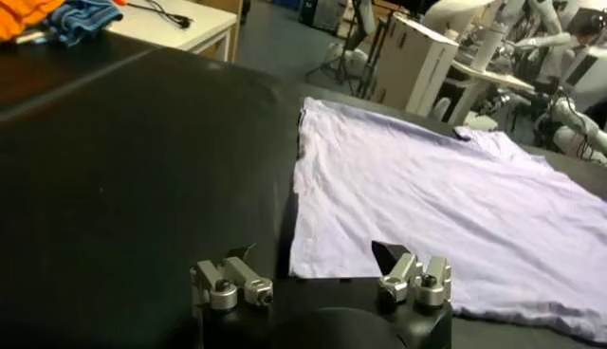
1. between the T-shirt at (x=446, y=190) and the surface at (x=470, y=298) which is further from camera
The T-shirt at (x=446, y=190)
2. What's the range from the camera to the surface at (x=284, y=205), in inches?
About 12.9 in
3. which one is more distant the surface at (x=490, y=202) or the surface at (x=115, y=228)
The surface at (x=490, y=202)
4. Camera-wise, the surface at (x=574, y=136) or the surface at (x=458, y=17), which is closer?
The surface at (x=574, y=136)
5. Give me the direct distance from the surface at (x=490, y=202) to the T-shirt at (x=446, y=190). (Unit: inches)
About 2.7 in
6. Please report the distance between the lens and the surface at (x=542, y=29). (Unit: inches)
About 94.5 in
